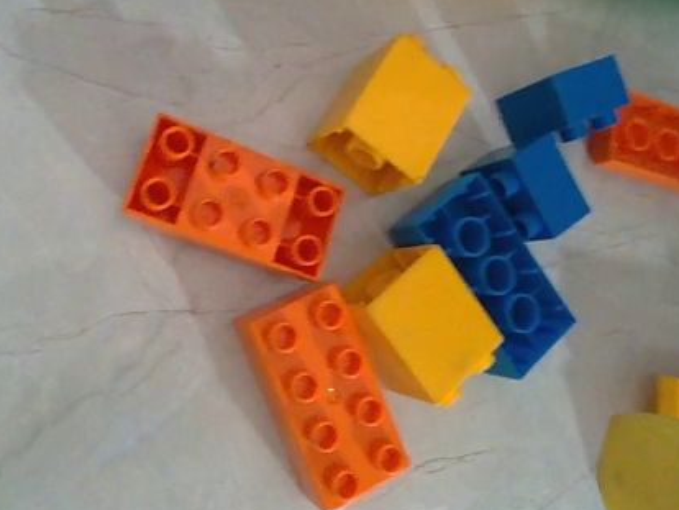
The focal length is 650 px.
How far back from the lens is the point at (138, 159), in cm? 19.9cm
what depth is the blue studded brick at (502, 271) at
I need it in cm. 22.7cm
I want to know how far the plain-faced yellow brick at (420, 323) is from the camera. I need it in cm. 20.1cm
What distance is there between the blue studded brick at (502, 271) and the plain-faced yellow brick at (420, 323), in cm? 4.4cm
